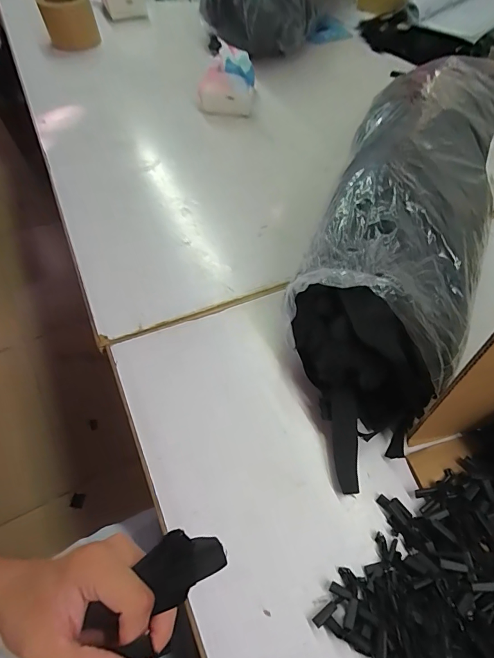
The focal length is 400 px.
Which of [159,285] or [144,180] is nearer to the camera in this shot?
[159,285]

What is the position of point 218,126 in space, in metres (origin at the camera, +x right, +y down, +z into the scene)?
(-0.046, -0.376, 0.814)

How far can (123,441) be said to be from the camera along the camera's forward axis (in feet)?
4.29

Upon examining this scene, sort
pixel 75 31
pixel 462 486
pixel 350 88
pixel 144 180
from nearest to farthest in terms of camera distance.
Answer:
1. pixel 462 486
2. pixel 144 180
3. pixel 350 88
4. pixel 75 31

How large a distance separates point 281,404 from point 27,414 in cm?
119.2

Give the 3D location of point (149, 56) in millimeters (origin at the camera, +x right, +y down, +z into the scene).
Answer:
(-233, -674, 1125)

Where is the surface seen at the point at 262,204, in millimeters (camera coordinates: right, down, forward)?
(30, -192, 661)

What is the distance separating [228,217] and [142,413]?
1.099 feet

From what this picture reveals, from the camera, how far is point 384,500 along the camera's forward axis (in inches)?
14.55

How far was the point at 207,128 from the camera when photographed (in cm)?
81.2

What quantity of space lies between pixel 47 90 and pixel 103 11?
0.983 feet

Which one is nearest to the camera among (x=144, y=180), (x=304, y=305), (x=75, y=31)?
(x=304, y=305)

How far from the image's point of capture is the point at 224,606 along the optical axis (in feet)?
1.08

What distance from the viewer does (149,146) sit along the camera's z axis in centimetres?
78.3

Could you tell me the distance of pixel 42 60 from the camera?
38.96 inches

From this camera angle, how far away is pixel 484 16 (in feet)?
3.07

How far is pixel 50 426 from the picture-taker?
4.378 feet

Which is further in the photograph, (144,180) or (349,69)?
(349,69)

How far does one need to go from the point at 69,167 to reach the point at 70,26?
0.47 m

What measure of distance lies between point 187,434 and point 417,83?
56.4 cm

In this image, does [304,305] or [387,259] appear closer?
[387,259]

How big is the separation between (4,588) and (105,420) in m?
1.13

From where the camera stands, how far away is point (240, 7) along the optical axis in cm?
90.8
